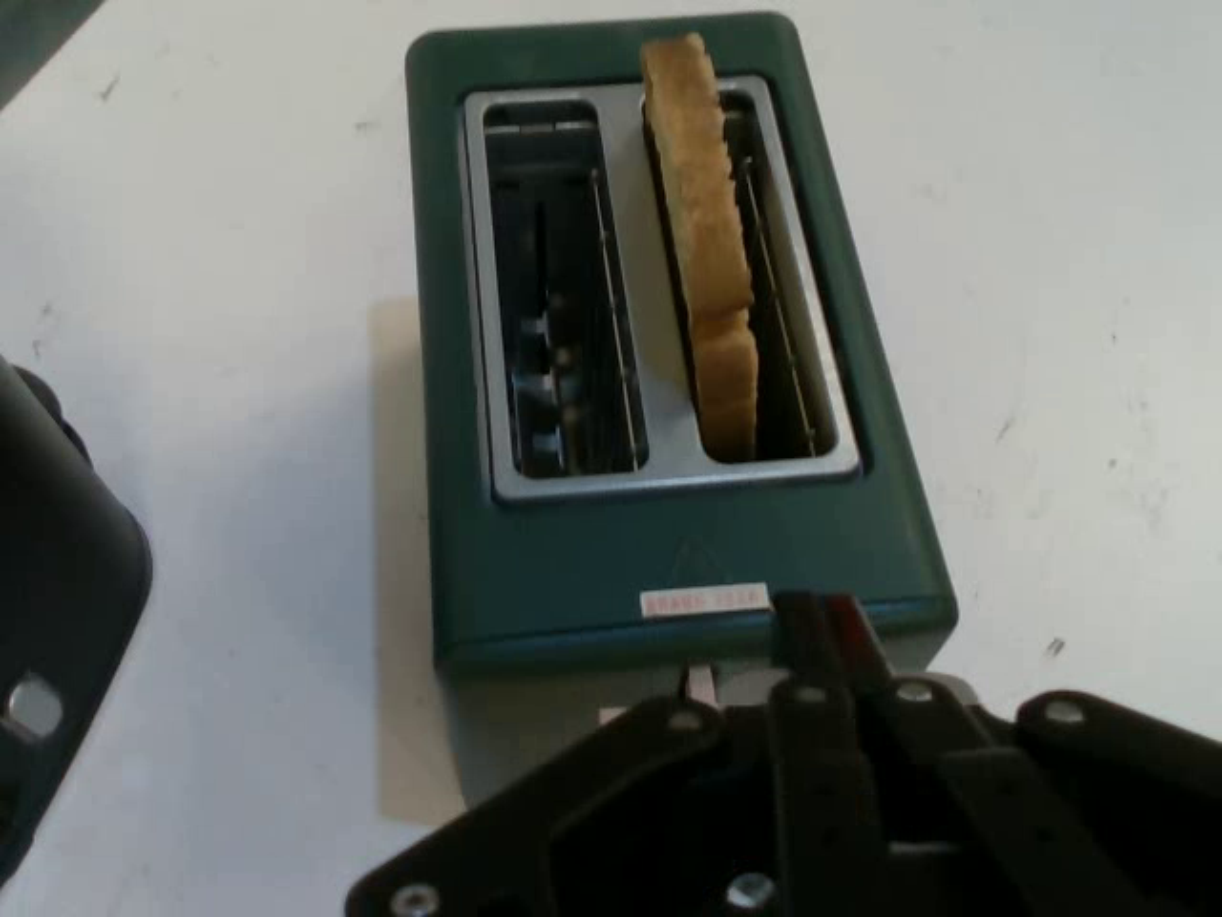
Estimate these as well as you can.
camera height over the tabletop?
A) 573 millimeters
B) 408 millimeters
B) 408 millimeters

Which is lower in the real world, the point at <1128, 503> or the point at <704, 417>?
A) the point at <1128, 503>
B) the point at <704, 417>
A) the point at <1128, 503>

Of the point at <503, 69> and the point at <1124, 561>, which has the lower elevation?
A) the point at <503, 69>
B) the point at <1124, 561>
B) the point at <1124, 561>

